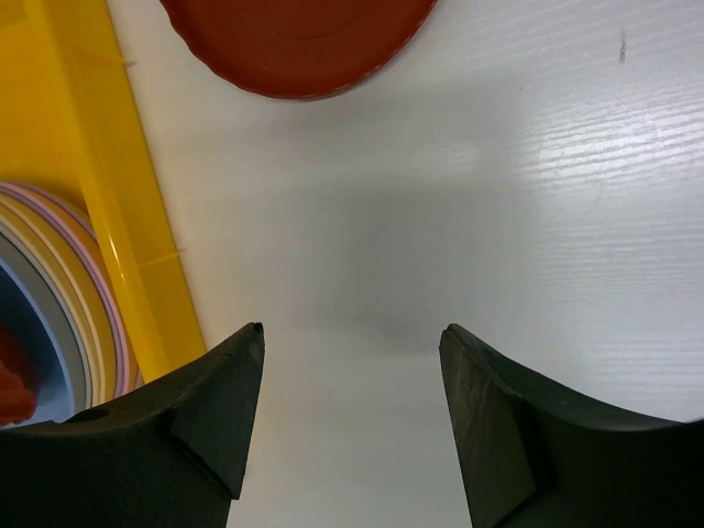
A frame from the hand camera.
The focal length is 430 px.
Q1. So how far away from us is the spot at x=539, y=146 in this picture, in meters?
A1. 0.218 meters

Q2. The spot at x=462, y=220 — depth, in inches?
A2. 9.4 inches

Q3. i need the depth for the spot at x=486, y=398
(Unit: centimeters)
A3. 9.9 centimeters

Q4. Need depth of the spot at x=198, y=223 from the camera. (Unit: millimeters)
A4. 288 millimeters

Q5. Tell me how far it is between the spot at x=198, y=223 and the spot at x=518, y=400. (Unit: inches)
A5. 10.0 inches

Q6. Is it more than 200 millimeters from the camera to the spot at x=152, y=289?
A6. yes

